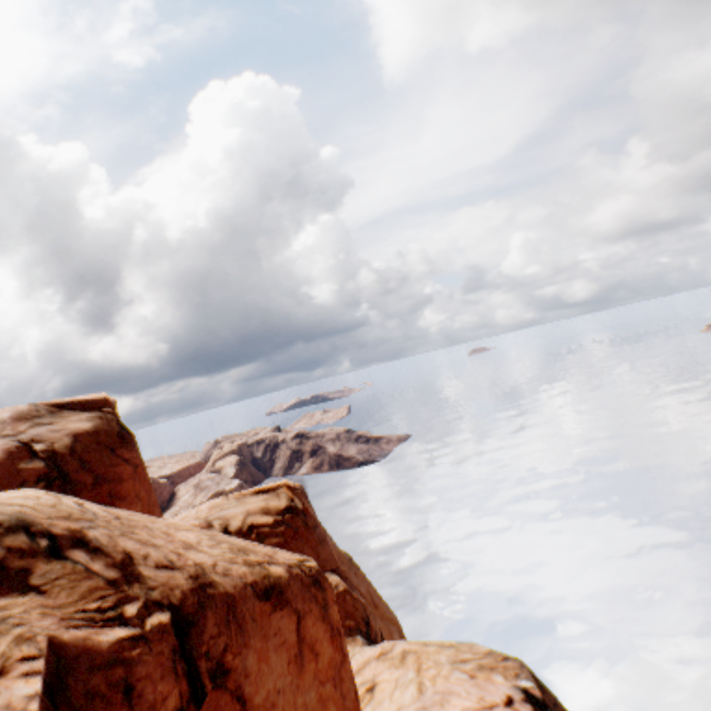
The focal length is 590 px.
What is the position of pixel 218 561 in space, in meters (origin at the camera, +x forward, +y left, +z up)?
(15.35, 3.62, -5.20)

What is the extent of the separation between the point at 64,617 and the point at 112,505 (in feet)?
33.4

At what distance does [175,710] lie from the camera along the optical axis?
10.6 m

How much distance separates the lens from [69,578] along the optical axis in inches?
454

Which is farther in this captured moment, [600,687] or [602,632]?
[602,632]

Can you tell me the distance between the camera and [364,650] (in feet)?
92.0

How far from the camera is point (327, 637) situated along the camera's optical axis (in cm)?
1736

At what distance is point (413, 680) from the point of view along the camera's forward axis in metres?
22.4

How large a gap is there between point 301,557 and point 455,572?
5609cm

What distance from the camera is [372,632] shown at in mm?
34878

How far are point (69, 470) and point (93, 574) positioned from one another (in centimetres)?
797

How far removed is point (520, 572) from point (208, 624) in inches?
2379

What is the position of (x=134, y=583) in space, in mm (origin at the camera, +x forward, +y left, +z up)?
(12421, 4709, -4754)

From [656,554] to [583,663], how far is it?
1993 centimetres

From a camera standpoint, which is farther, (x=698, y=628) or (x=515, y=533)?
(x=515, y=533)

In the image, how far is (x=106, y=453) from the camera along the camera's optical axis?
68.8 ft

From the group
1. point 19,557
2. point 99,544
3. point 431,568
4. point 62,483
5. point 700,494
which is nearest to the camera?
point 19,557

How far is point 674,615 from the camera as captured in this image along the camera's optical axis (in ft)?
179

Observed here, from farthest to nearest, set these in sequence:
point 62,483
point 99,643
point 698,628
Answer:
1. point 698,628
2. point 62,483
3. point 99,643

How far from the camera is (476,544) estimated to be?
77983 mm

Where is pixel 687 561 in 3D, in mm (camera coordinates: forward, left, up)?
(62994, -30010, -18775)

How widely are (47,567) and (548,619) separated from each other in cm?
5453

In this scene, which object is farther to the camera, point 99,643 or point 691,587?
point 691,587
